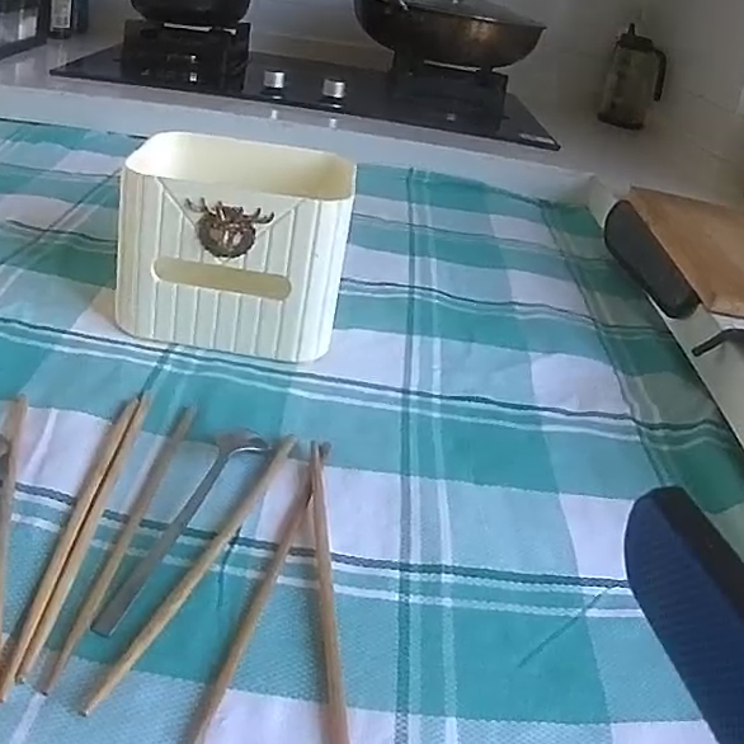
Question: For someone standing across from the camera and looking straight back at it, is the metal spoon at (232, 442) to the right or left of the wok at (443, 23)?
Answer: Right

Question: If you read the image row by row starting at the bottom edge, which of the wok at (443, 23) or the metal spoon at (232, 442) comes up first?
Answer: The metal spoon

Question: To bring the camera into contact with one of the metal spoon at (232, 442) or the wok at (443, 23), which needs less travel?
Answer: The metal spoon

Question: Lowering the maximum range of a depth filter until one of the metal spoon at (232, 442) or the wok at (443, 23) is dropped, which goes first?
Answer: The wok

Question: If the gripper ignored the item closer to the image's bottom edge, which of the metal spoon at (232, 442) or the wok at (443, 23) would it pick?
Answer: The wok

Question: If the metal spoon at (232, 442) were slid straight toward the wok at (443, 23), would it move left or right across the image?
Answer: Right

